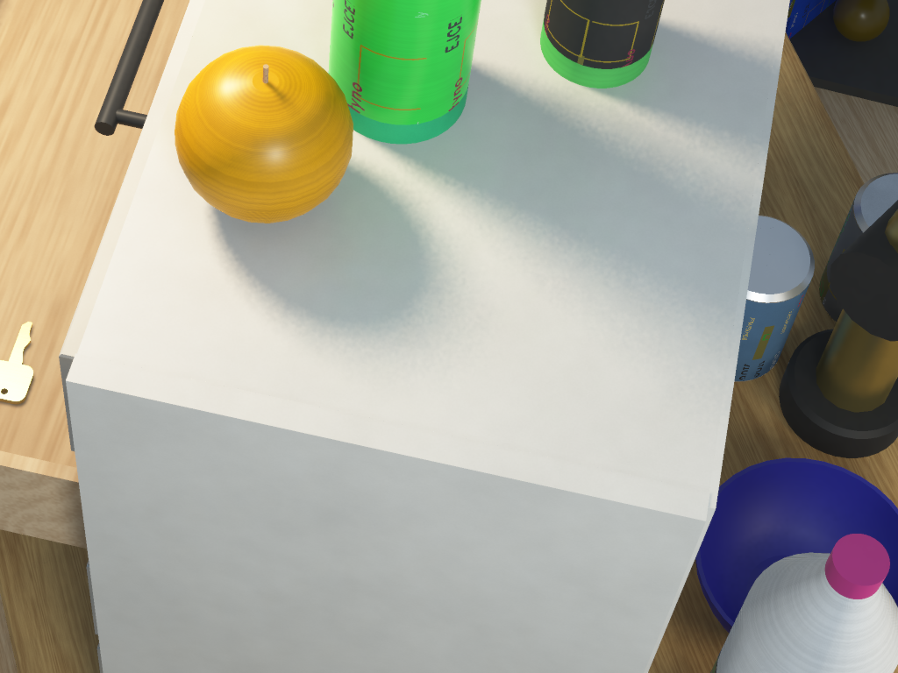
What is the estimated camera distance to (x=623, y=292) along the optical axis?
0.97 metres

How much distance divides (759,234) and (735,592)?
0.25m

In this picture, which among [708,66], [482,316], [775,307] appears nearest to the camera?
[482,316]

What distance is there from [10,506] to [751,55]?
0.45m

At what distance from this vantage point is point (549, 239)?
3.223ft

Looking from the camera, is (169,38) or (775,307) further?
(775,307)

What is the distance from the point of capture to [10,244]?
47.58 inches

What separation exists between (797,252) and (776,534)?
19.4 cm

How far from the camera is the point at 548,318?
3.141 feet

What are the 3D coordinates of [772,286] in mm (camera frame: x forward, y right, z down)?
(1392, 219, -34)

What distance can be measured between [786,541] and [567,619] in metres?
0.43

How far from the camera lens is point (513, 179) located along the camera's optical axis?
100.0 cm

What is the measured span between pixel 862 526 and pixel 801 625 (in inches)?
12.65

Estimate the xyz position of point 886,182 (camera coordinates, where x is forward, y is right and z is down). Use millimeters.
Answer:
(1450, 308, -109)

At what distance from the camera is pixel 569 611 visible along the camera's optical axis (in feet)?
3.29

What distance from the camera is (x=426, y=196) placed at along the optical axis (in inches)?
38.97

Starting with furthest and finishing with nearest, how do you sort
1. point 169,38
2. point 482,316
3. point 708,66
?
point 169,38, point 708,66, point 482,316

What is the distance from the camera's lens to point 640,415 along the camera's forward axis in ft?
3.06

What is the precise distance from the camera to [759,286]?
1391 mm

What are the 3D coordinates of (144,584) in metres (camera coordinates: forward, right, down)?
(1.073, -0.159, 0.129)

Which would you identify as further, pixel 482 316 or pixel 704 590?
pixel 704 590

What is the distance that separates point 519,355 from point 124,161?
0.40 meters

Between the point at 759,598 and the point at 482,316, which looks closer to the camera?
the point at 482,316
